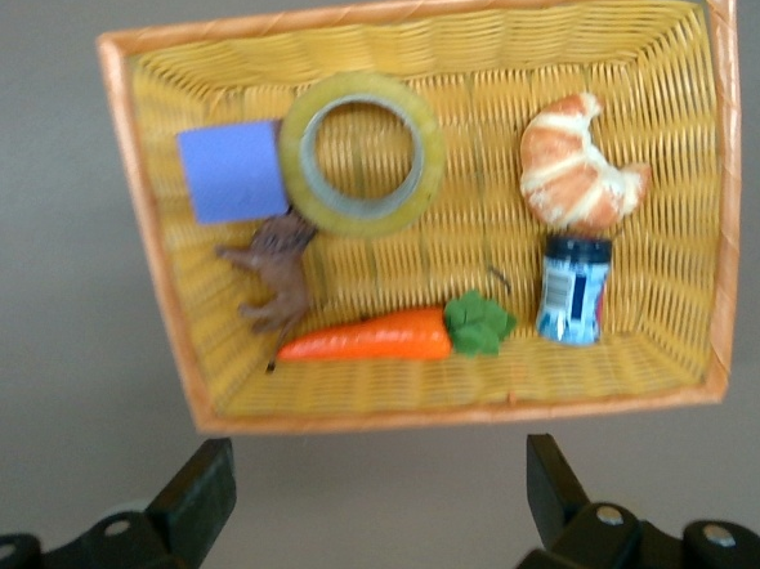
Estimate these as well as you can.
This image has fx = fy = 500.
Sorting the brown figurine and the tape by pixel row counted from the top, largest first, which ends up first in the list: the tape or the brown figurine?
The brown figurine.
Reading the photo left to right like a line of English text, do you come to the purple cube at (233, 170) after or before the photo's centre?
Before.
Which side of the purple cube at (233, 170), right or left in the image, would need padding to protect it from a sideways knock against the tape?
Right.
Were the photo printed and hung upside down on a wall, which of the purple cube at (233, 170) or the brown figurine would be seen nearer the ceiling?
The brown figurine.
